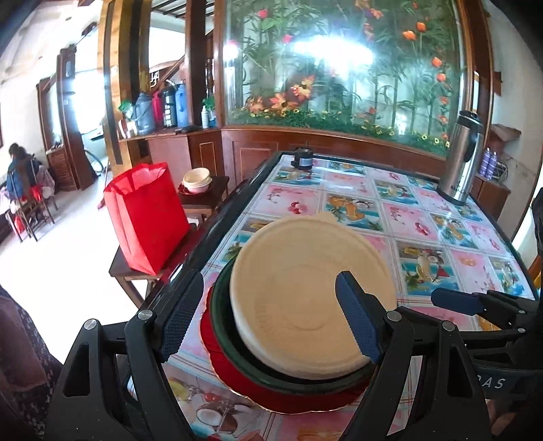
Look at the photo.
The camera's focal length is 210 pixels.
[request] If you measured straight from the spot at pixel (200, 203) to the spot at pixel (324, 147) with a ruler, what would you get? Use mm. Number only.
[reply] 858
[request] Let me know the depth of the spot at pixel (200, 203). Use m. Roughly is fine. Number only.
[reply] 0.99
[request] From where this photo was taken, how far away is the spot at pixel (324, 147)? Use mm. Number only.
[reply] 1283
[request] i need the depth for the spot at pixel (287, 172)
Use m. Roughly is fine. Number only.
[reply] 0.60
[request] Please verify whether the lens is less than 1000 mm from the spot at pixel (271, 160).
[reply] yes
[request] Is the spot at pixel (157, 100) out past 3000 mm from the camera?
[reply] no
